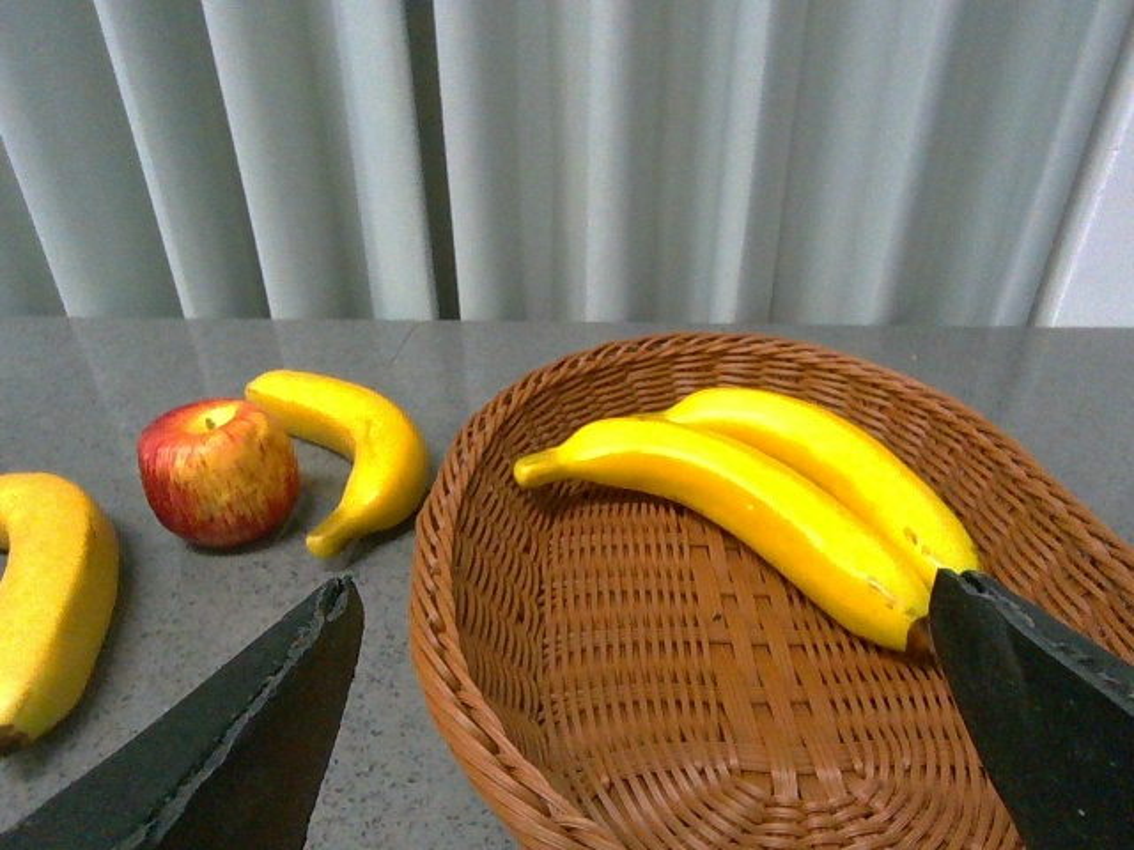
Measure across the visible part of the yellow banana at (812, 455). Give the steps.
True span ≈ 16.5 cm
Edge pixels: (709, 388), (979, 562)
Span in the image = √((979 − 709)² + (562 − 388)²) = 321 px
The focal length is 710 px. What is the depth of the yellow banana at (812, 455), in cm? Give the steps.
Distance from the camera = focal length × true span ÷ span in the image = 710 × 16.5 ÷ 321 = 36.5 cm
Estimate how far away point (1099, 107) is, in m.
0.552
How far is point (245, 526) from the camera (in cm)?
34.5
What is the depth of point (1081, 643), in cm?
7.9
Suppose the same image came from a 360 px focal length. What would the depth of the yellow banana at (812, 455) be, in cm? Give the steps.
Distance from the camera = focal length × true span ÷ span in the image = 360 × 16.5 ÷ 321 = 18.5 cm
